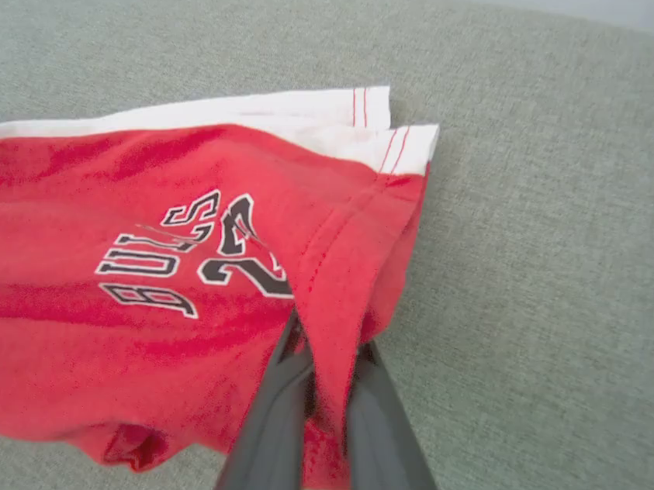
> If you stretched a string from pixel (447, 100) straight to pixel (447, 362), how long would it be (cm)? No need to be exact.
Around 13 centimetres.
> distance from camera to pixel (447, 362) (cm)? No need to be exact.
Its depth is about 15 centimetres.
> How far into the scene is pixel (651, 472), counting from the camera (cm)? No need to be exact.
Around 12 centimetres.
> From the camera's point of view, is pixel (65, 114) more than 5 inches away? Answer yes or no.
yes
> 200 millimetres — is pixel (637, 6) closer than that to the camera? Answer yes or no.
no
